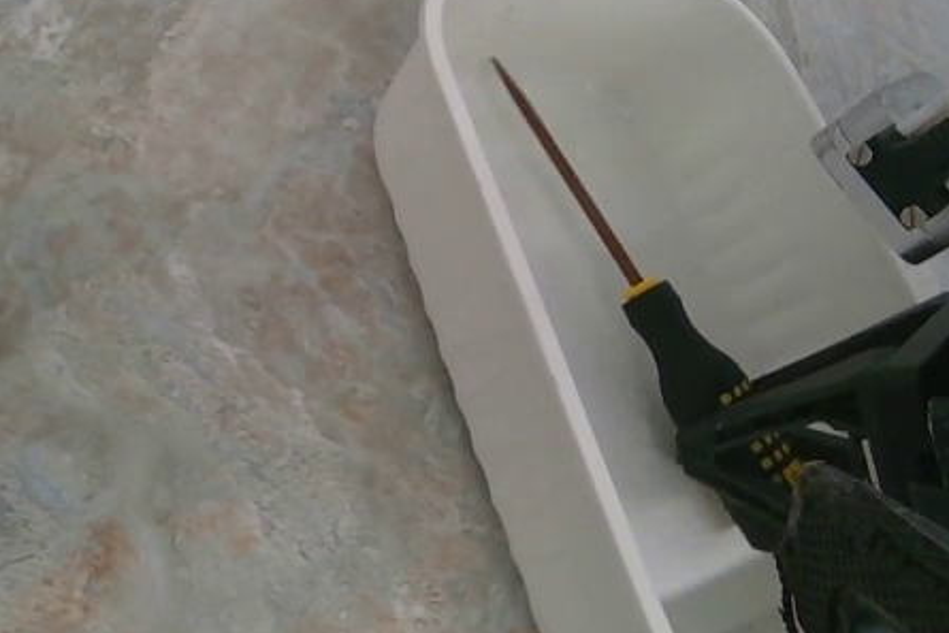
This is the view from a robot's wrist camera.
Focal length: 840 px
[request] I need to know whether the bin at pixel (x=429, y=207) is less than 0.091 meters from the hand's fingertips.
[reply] no
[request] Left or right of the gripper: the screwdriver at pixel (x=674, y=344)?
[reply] right
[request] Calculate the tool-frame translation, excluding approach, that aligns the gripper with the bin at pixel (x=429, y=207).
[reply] right 2 centimeters / down 4 centimeters
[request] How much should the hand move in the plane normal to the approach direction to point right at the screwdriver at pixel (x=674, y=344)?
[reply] right 10 centimeters / down 8 centimeters
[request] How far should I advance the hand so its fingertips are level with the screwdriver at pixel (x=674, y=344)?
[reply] 15 centimeters
